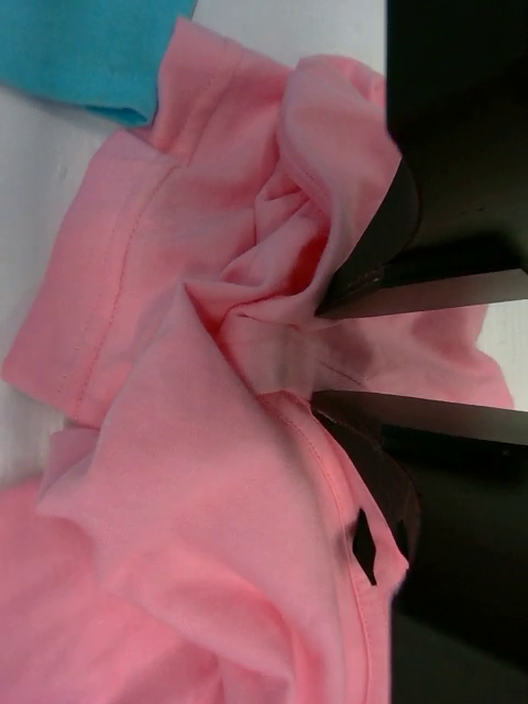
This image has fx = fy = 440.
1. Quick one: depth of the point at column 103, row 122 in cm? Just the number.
14.7
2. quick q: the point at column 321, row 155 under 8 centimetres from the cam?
no
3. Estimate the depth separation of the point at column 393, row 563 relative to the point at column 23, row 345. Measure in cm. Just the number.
2.8
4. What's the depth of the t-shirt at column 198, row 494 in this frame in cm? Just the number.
11.5
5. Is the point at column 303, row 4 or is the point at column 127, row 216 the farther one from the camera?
point at column 303, row 4
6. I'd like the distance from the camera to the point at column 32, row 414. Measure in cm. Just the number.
13.7
